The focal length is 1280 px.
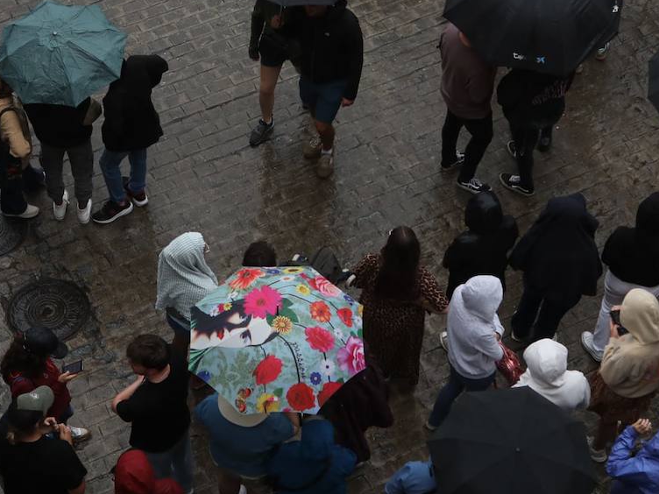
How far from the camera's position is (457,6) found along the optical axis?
32.5 ft

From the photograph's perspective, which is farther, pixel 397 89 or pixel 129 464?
pixel 397 89

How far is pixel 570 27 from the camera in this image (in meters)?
9.71

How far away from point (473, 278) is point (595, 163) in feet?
11.2

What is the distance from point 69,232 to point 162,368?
10.5 feet

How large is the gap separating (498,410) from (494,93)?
5.17m

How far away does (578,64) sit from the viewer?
9768mm

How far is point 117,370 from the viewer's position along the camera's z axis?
10009 mm

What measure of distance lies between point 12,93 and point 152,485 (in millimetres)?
3787

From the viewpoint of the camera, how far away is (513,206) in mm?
11166

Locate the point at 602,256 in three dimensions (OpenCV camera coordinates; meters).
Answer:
(2.00, 0.07, 9.39)

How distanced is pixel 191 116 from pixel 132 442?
4053 mm

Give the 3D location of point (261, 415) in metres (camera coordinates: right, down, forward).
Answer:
(-0.41, 1.01, 7.68)

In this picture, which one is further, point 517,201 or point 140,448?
point 517,201

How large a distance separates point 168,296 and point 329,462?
178cm

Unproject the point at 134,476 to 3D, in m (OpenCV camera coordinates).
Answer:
(-1.14, 1.34, 7.52)

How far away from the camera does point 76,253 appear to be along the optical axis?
10.8m

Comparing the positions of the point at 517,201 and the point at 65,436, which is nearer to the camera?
the point at 65,436

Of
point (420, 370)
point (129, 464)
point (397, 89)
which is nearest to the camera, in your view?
point (129, 464)

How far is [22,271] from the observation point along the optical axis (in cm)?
1066

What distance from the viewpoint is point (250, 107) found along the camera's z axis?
11.8 metres

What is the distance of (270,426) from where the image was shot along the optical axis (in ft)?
25.6

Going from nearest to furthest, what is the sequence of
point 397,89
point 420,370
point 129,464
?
point 129,464 < point 420,370 < point 397,89
